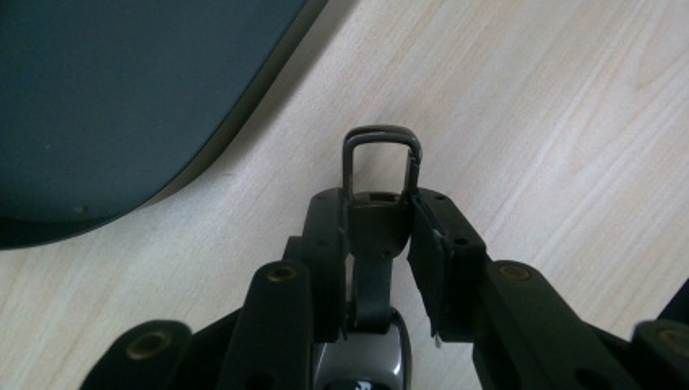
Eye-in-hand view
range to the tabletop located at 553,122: 0.132 m
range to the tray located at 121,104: 0.118 m
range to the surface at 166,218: 0.125 m
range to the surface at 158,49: 0.117 m
